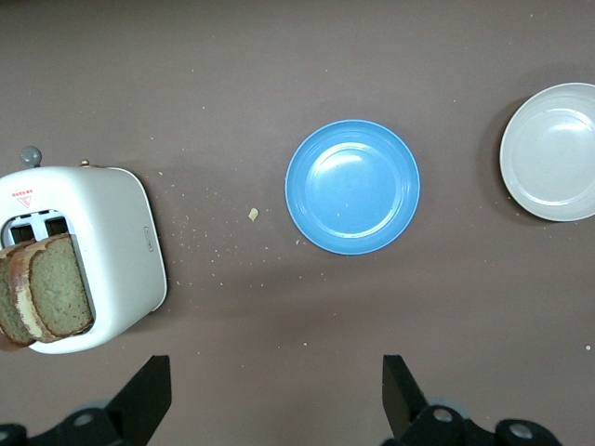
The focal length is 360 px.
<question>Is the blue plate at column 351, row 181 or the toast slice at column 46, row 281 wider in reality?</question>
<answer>the blue plate</answer>
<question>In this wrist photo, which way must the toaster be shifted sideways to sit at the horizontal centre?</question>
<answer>right</answer>
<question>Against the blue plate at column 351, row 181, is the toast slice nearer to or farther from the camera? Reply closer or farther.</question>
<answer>closer</answer>
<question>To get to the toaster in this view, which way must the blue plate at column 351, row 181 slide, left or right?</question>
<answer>left</answer>
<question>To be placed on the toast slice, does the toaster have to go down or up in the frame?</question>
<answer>down</answer>
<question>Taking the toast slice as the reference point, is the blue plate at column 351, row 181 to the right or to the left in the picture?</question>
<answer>right</answer>
